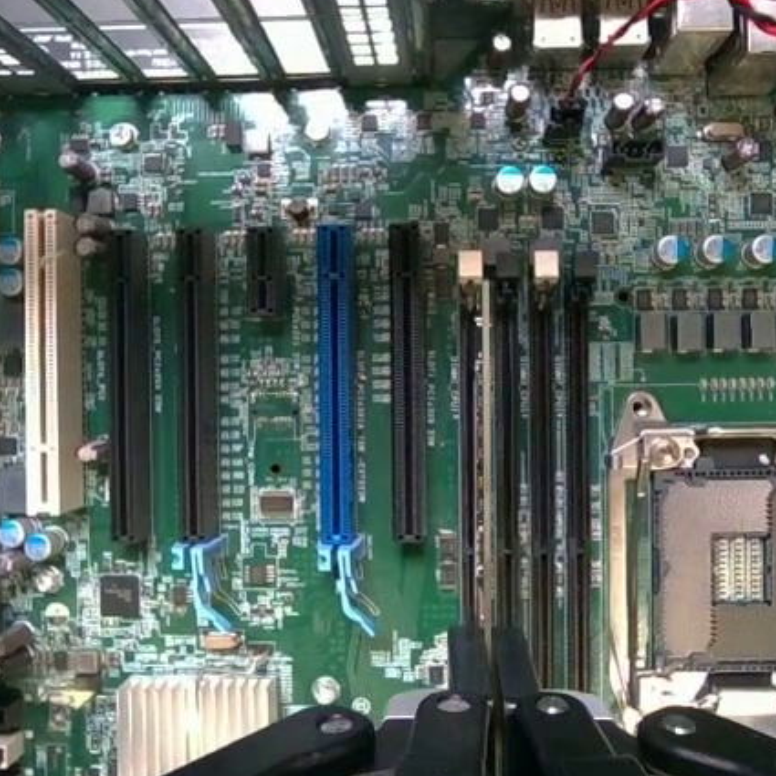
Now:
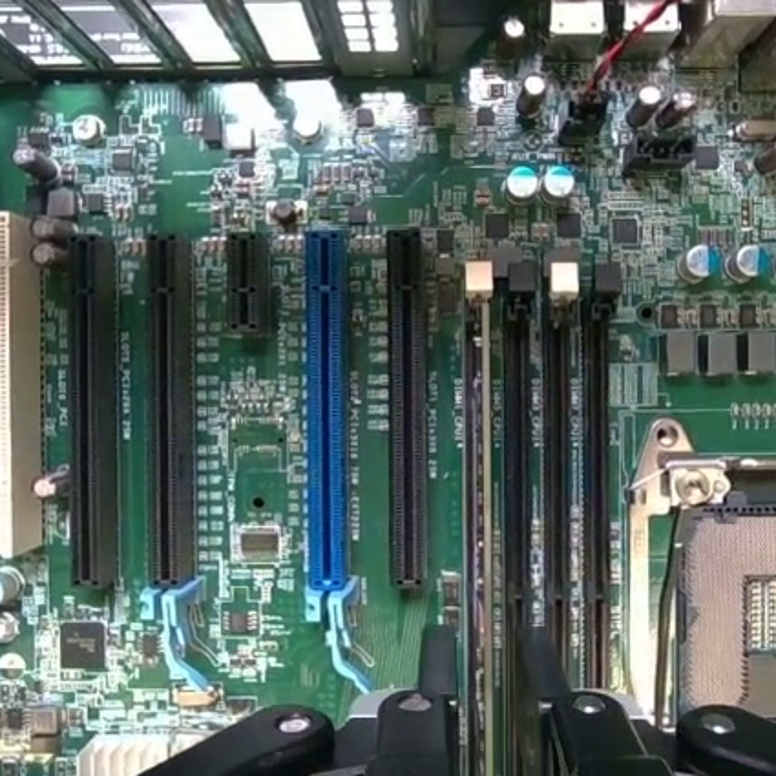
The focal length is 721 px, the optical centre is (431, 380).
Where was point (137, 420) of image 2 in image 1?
[168, 395]
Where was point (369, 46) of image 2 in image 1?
[372, 60]
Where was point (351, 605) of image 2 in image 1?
[358, 559]
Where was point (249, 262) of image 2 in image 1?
[266, 252]
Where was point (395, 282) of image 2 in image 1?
[396, 269]
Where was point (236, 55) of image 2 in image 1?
[254, 68]
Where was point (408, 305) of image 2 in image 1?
[408, 290]
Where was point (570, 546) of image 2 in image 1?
[555, 507]
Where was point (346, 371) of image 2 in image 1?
[353, 350]
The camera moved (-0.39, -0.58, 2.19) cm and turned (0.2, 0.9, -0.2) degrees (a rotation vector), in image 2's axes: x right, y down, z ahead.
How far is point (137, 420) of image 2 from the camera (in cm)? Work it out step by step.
Match in image 1: (168, 395)
Lens distortion: small
Without the rotation = (168, 395) rotated by (-0.2, -0.9, 0.2) degrees = (155, 397)
Shift in y = 397 − 420 = -23 px
Pixels from centre = 397 − 380 = 17 px
Depth = (focal length × move down − pixels from centre × move ahead) ÷ shift = (721 × (-0.58) − 17 × 2.19) ÷ (-23) = (-418.18 − 37.23) ÷ (-23) = -455.41 ÷ (-23) = 19.8 cm
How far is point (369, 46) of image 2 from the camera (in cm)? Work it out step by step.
Match in image 1: (372, 60)
Lens distortion: small
Without the rotation = (372, 60) rotated by (-0.2, -0.9, 0.2) degrees = (362, 62)
Shift in y = 62 − 46 = 16 px
Pixels from centre = 62 − 380 = -318 px
Depth = (focal length × move down − pixels from centre × move ahead) ÷ shift = (721 × (-0.58) − (-318) × 2.19) ÷ 16 = (-418.18 − (-696.42)) ÷ 16 = 278.24 ÷ 16 = 17.4 cm
